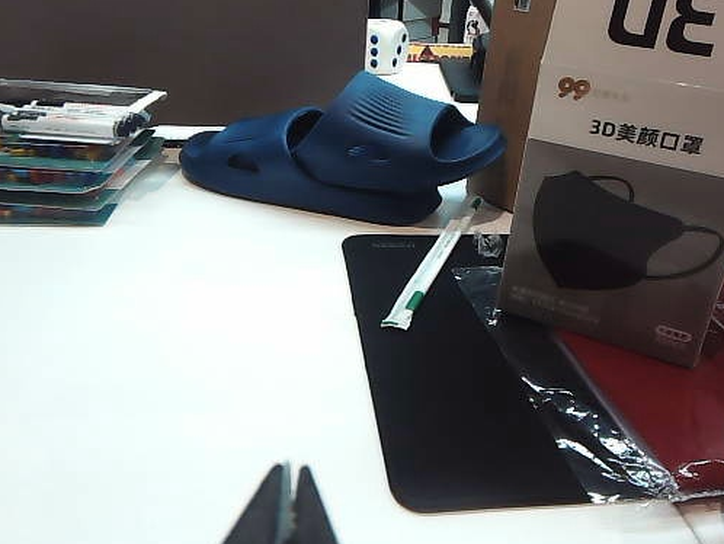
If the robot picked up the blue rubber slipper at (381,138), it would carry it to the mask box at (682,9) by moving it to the right in the frame.
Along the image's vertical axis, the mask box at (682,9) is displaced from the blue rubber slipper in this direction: up.
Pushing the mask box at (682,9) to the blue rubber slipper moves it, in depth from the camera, farther
